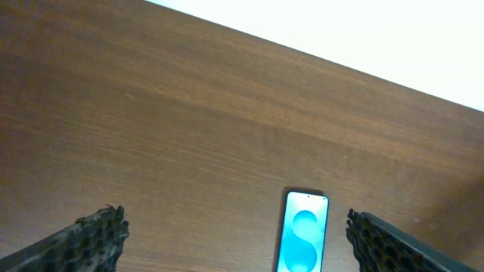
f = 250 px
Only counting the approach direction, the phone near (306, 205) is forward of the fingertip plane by twenty-five centimetres.
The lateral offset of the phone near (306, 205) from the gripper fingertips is eleven centimetres to the right.
